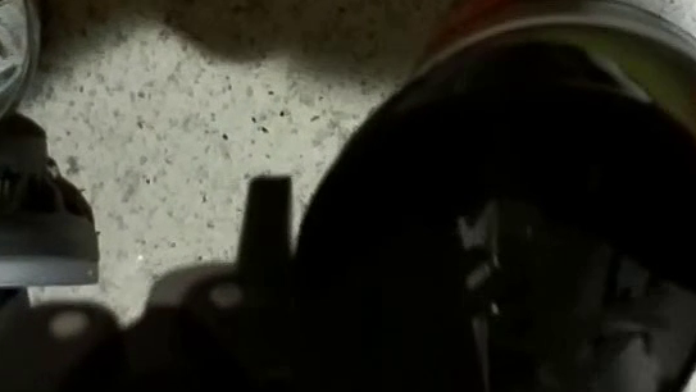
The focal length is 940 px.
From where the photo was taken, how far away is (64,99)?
439mm

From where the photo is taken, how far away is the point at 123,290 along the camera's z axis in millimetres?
476

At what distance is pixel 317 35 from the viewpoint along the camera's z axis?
39.7 cm

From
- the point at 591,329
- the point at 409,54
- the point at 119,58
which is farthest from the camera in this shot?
the point at 119,58

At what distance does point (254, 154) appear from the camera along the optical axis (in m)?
0.43

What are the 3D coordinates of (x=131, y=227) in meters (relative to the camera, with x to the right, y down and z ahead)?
(-0.106, 0.015, 0.460)

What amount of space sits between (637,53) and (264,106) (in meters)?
0.26

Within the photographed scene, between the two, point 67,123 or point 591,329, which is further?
point 67,123

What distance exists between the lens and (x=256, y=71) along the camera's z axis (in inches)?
16.18

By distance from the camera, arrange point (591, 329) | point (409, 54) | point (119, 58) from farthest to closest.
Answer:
point (119, 58) → point (409, 54) → point (591, 329)

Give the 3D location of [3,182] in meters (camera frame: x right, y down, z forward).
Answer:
(-0.151, -0.006, 0.409)

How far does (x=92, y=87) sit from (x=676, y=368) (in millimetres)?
325

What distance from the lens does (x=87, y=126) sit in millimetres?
442

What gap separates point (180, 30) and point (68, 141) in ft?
0.28

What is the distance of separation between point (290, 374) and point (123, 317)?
15.82 inches

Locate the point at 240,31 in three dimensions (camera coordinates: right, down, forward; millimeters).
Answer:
(-47, -72, 405)

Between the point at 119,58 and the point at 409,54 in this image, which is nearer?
the point at 409,54

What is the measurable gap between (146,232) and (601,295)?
1.065 feet

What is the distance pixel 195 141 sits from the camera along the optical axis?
43.2 cm

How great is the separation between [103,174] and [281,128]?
96 millimetres

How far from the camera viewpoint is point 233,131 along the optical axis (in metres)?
0.42

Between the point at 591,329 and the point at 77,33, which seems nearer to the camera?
the point at 591,329

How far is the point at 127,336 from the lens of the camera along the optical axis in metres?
0.12
